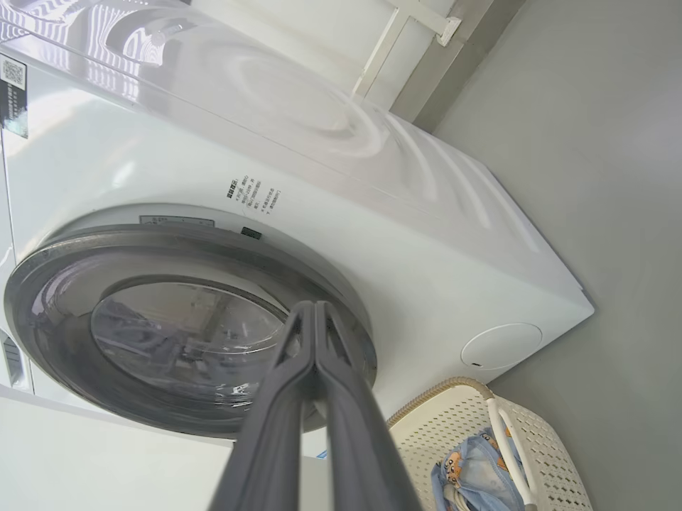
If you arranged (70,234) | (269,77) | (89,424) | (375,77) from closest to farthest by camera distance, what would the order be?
(70,234) < (269,77) < (375,77) < (89,424)

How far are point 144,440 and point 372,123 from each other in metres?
1.556

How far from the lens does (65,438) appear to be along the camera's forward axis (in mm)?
1245

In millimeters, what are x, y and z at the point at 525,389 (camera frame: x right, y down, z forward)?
(264, 194, 533)

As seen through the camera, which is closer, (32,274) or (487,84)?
(32,274)

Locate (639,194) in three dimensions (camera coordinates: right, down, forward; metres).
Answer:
(0.390, -0.081, 0.490)

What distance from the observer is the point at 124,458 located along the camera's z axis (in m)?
1.334

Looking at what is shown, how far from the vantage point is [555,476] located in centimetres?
38.8

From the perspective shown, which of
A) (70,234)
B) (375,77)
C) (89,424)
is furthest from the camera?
(89,424)

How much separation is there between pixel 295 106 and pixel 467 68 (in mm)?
713

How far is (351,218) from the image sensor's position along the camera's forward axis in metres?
0.342

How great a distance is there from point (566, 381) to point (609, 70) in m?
0.499

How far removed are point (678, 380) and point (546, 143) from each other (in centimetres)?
43.3

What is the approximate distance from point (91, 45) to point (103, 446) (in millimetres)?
1587

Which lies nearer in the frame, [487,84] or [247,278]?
[247,278]

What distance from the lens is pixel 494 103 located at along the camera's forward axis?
0.842 metres

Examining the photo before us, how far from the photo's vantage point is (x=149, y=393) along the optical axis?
0.537m

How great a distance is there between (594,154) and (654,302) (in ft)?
0.828

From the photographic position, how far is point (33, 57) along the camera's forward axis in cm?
23.8

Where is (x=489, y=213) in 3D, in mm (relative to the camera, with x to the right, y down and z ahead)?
(212, -60, 530)

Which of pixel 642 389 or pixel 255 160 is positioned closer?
pixel 255 160

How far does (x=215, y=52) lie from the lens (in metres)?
0.416

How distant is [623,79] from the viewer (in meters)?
0.567
